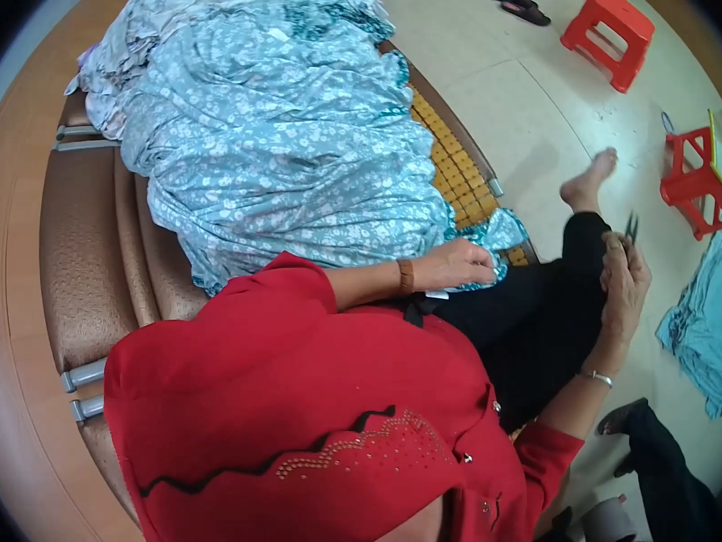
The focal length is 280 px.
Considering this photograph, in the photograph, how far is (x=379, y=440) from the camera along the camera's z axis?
0.383ft

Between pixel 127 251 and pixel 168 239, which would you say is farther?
pixel 168 239

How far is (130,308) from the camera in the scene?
0.359 m

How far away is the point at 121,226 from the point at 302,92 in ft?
1.397

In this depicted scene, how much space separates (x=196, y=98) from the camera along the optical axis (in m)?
0.238

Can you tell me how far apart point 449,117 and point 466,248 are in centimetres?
32.0

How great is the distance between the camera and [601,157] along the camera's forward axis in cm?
40.3

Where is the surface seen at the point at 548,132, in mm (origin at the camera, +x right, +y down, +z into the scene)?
(606, -459, 666)

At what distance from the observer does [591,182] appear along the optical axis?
0.422 meters

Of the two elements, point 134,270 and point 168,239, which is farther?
point 168,239

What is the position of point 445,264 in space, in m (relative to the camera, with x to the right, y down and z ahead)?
(0.096, -0.008, 0.307)

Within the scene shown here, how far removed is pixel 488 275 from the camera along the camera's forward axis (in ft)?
1.059

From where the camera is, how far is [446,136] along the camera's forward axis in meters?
0.465

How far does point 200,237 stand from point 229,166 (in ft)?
0.313

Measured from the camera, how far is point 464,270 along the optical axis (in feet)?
1.021

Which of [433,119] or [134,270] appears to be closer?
[134,270]

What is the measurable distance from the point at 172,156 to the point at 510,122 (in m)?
0.902

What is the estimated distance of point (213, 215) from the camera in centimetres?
30.3

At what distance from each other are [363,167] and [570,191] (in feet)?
1.576

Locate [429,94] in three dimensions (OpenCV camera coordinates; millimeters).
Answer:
(138, -360, 470)

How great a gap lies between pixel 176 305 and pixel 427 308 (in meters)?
0.429
